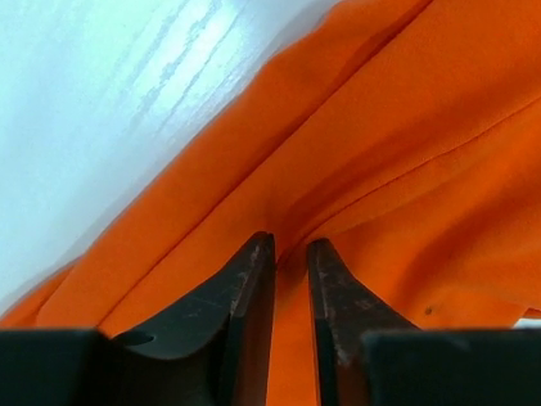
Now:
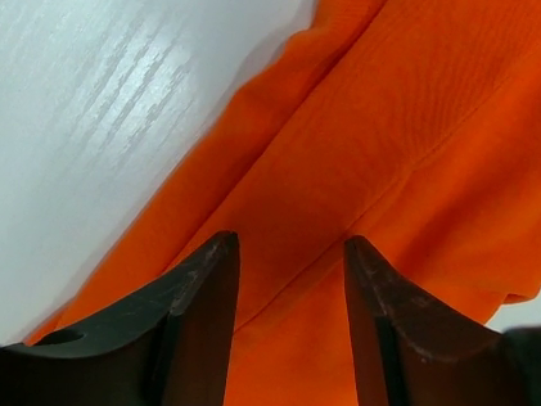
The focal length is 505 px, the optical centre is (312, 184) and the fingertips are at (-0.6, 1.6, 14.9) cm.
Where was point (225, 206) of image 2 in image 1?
[246, 185]
